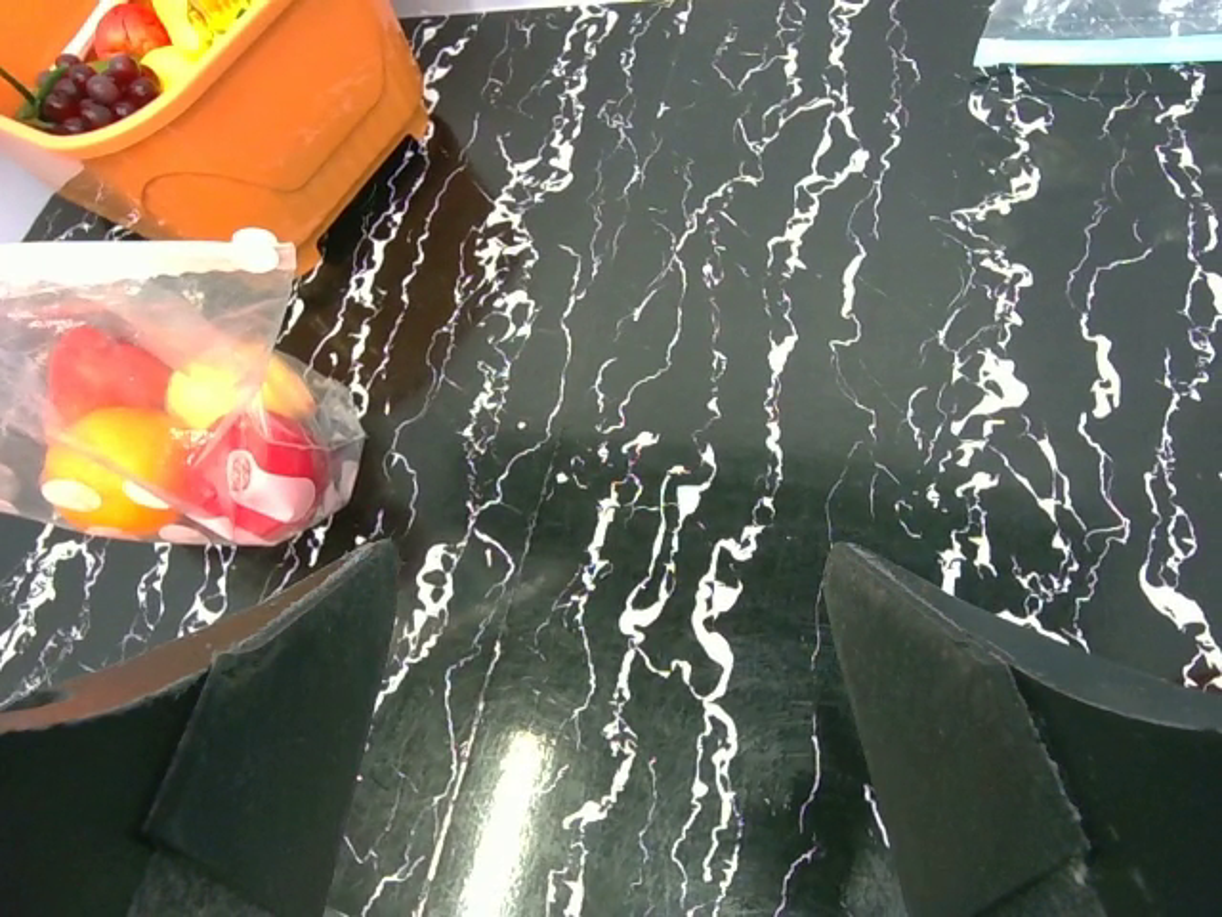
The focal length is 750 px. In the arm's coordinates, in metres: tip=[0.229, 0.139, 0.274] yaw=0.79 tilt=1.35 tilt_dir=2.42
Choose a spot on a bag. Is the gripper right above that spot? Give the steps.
Bag: pixel (163, 409)
Where the gripper would land: (745, 735)
Gap right in the image ≈ -0.256 m
Gap up in the image ≈ 0.142 m
Image right, in the arm's axes = (cos(yaw), sin(yaw)) = (cos(0.79), sin(0.79)) = (0.704, 0.710)
Image up, in the arm's axes = (-sin(yaw), cos(yaw)) = (-0.710, 0.704)
Move = gap right × image right + gap up × image up = -0.256 × (0.704, 0.710) + 0.142 × (-0.710, 0.704) = (-0.281, -0.082) m
Target = tip + move = (0.229, 0.139) + (-0.281, -0.082) = (-0.052, 0.057) m
Length of the move = √((-0.281)² + (-0.082)²) = 0.293 m
Lined up (within 0.02 m)? 0.293 ≥ 0.02, so no
